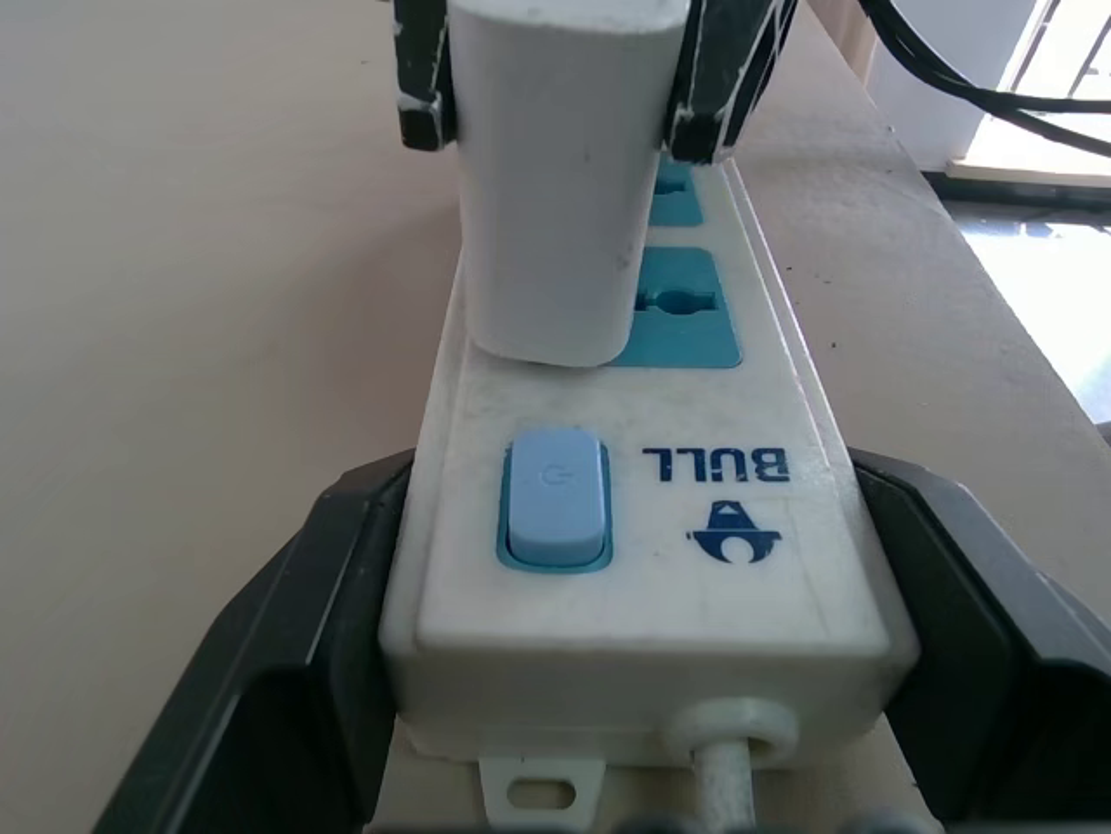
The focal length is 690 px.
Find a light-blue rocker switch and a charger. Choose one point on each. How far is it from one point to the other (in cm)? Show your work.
Light-blue rocker switch: at (558, 501), depth ≈ 8.1 cm
Charger: at (565, 172), depth ≈ 7.9 cm
Gap across the image ≈ 3.8 cm
Depth gap = 8.1 - 7.9 = 0.2 cm
Distance = sqrt(gap across the image^2 + depth gap^2) = sqrt(3.8^2 + 0.2^2) = 3.8 cm
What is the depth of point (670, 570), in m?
0.078
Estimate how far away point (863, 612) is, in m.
0.073
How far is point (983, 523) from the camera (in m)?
0.072
